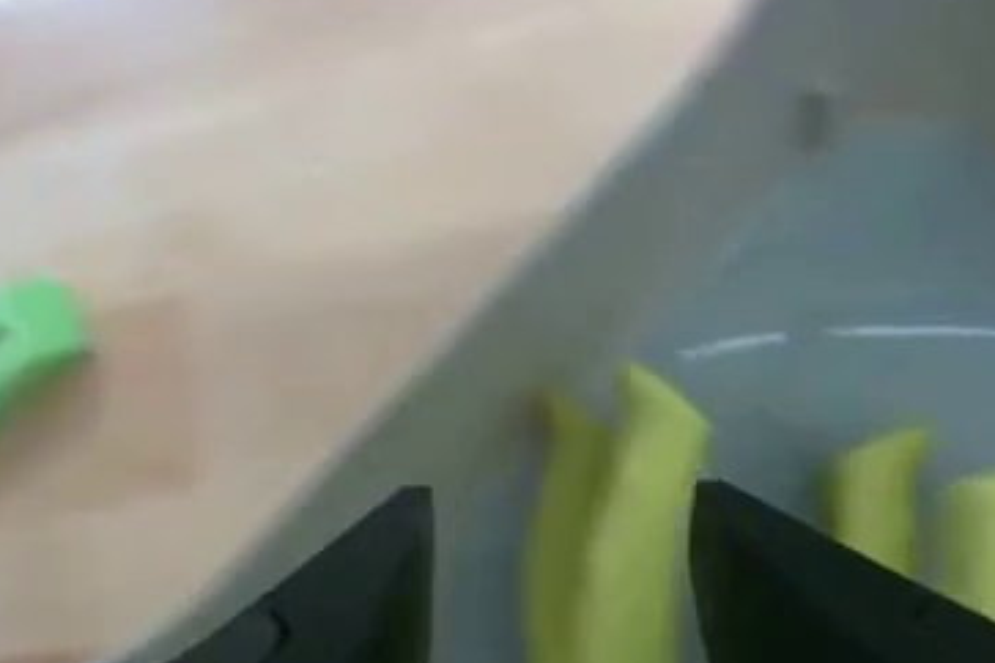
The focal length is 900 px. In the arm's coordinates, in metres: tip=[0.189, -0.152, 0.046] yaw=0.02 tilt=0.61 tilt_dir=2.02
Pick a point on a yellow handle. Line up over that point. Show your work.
Yellow handle: pixel (623, 590)
Going straight down, the gripper lands at: (612, 540)
Error right in the picture ≈ 0.001 m
Error up in the picture ≈ -0.007 m
Picture right, in the arm's axes = (cos(yaw), sin(yaw)) = (cos(0.02), sin(0.02)) = (1.000, 0.020)
Picture up, in the arm's axes = (-sin(yaw), cos(yaw)) = (-0.020, 1.000)
Move = error right * picture right + error up * picture up = 0.001 * (1.000, 0.020) + (-0.007) * (-0.020, 1.000) = (0.001, -0.007) m
Goal = tip + move = (0.189, -0.152) + (0.001, -0.007) = (0.190, -0.159) m
Length of the move = sqrt(0.001^2 + (-0.007)^2) = 0.007 m
Lined up before the move (within 0.02 m)? 0.007 < 0.02, so yes
